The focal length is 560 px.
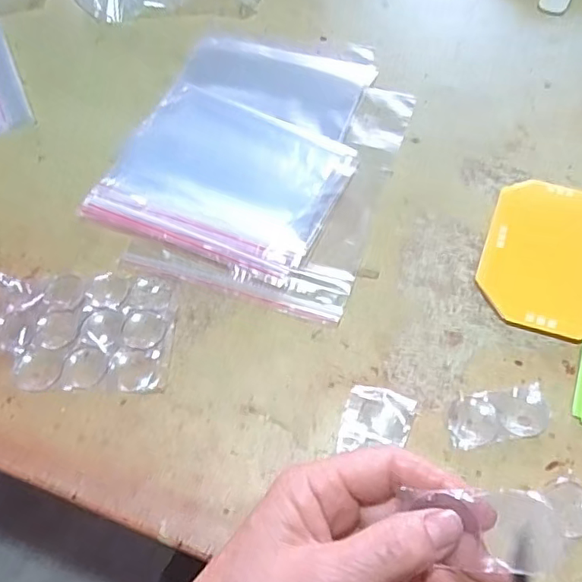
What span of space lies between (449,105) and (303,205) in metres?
0.176

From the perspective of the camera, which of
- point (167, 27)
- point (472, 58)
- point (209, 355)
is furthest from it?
point (167, 27)

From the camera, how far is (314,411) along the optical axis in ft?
1.135

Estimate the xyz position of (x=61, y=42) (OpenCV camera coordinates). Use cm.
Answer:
(-23.8, -25.8, 58.6)

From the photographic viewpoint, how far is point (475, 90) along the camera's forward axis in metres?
0.506

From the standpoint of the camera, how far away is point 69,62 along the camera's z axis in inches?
22.28

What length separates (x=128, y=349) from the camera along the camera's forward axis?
1.231ft

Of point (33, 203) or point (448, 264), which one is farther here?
point (33, 203)

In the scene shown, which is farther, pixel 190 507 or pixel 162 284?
pixel 162 284

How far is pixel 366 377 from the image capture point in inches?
14.00

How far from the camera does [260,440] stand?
0.338 meters

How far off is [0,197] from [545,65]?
19.35 inches

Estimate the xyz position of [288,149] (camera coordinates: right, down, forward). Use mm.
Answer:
(-2, -116, 464)

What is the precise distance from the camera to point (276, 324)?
1.254 ft

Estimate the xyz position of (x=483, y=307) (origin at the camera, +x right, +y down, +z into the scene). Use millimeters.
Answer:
(130, 11, 380)

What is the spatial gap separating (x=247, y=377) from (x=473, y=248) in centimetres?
18.9

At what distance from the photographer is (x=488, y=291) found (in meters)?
0.382

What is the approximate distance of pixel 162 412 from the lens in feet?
1.153

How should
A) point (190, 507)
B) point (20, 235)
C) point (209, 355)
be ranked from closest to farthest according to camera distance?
point (190, 507) < point (209, 355) < point (20, 235)

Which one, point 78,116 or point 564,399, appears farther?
point 78,116

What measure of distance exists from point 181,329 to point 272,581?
0.207 m

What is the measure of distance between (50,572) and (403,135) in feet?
3.230

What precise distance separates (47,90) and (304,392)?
0.397 meters
